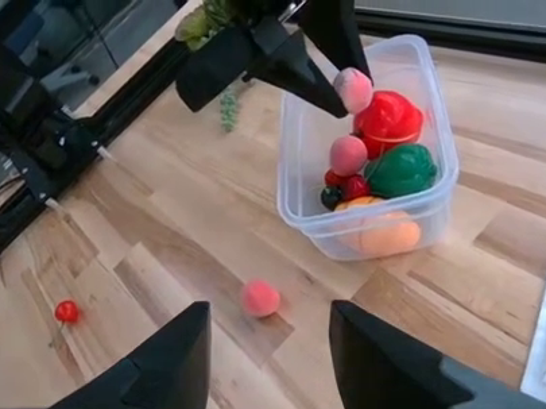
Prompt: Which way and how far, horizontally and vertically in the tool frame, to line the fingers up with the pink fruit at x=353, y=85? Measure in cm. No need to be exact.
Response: right: 8, up: 5

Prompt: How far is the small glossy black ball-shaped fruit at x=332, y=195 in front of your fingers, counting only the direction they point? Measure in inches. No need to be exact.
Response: 11

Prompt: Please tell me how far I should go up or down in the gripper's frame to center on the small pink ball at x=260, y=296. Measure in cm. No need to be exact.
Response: down: 11

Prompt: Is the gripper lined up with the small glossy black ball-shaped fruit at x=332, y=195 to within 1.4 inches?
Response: no

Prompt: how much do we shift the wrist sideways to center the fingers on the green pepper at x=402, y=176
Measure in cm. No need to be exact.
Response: right: 12

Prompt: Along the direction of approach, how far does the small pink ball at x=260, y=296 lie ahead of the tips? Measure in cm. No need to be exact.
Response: 23

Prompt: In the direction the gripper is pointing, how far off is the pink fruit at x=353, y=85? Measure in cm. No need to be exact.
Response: 25

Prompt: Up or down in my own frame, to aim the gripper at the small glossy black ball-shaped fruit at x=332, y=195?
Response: down

